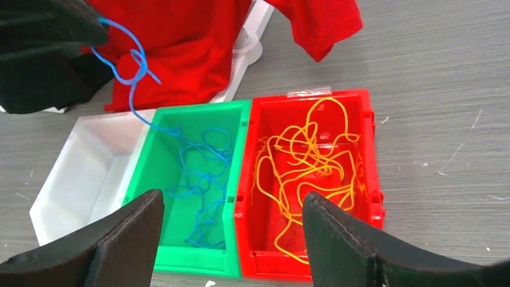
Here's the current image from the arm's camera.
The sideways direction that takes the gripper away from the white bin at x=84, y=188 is right.
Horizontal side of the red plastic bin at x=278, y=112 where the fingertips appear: left
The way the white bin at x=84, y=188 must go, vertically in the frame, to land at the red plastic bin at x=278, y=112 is up.
